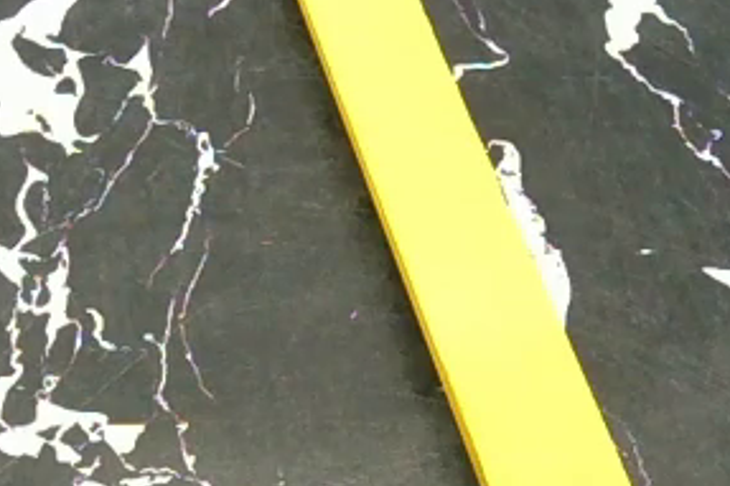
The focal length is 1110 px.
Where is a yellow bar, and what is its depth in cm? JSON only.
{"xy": [476, 316], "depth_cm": 17.7}
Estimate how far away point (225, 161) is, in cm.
21.4
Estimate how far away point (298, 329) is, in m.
0.20
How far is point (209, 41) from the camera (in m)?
0.23
